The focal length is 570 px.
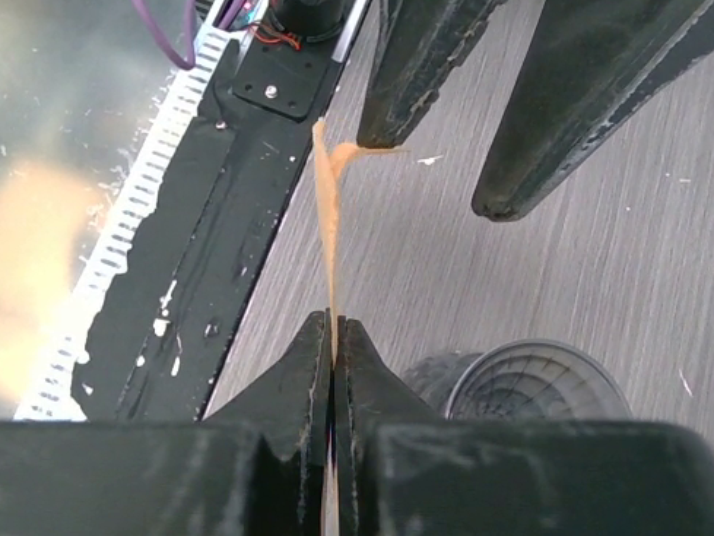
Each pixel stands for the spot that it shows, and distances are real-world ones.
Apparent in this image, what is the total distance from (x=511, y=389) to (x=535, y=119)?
245 millimetres

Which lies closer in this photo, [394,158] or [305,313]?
[305,313]

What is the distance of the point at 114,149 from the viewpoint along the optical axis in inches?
18.47

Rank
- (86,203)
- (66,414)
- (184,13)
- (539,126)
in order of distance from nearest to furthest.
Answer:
1. (539,126)
2. (66,414)
3. (86,203)
4. (184,13)

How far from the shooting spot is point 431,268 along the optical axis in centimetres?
48.6

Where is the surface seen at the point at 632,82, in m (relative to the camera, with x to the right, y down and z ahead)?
(0.055, -0.037, 0.114)

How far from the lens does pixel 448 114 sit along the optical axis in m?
0.517

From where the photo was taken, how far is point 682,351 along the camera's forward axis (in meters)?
0.501

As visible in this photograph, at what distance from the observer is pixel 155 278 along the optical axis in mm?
453

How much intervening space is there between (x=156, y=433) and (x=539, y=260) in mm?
497

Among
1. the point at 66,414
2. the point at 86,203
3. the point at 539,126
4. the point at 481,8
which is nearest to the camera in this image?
the point at 481,8

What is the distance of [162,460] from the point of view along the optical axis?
0.033 m

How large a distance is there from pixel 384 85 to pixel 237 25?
0.439 m

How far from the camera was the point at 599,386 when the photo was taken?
313 mm

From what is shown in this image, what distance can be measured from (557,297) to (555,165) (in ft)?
1.296

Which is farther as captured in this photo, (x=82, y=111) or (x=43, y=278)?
(x=82, y=111)

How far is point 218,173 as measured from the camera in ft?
1.558

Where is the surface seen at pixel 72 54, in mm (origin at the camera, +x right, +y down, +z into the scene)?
(-245, -184, 480)

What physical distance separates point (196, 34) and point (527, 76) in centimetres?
43.5

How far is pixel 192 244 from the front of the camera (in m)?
0.463

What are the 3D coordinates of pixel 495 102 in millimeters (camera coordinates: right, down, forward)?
(127, -152, 526)

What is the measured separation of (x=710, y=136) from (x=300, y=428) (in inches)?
23.76

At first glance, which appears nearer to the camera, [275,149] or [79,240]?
[79,240]
